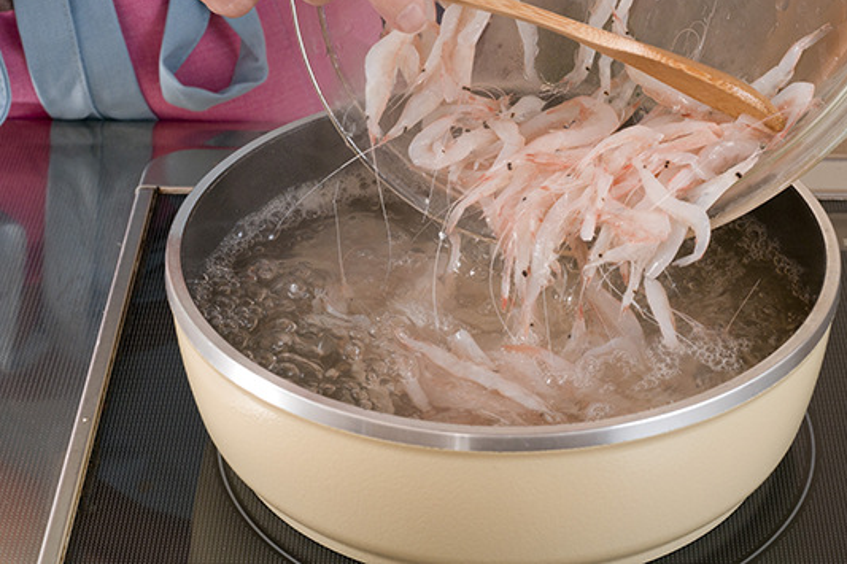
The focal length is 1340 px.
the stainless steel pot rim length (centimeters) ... 23
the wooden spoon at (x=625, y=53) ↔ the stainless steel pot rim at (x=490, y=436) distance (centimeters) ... 18
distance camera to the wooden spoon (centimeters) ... 56
